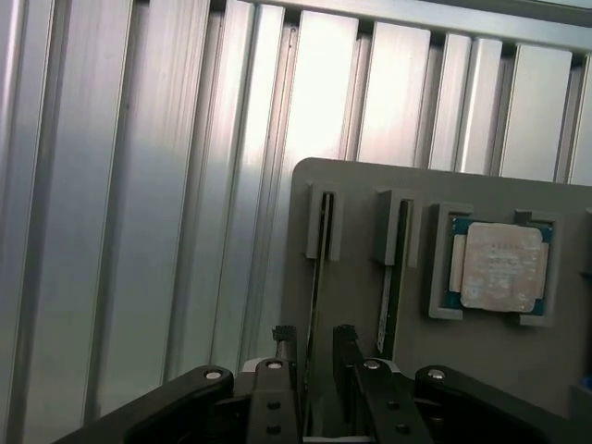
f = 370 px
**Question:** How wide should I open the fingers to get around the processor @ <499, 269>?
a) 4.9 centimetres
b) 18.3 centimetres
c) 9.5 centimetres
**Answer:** a

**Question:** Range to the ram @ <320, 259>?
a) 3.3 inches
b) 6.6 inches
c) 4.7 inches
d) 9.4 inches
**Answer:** b

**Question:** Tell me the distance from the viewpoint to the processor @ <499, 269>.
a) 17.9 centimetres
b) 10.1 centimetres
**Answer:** a

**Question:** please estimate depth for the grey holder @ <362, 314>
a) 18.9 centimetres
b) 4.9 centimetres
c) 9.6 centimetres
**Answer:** a

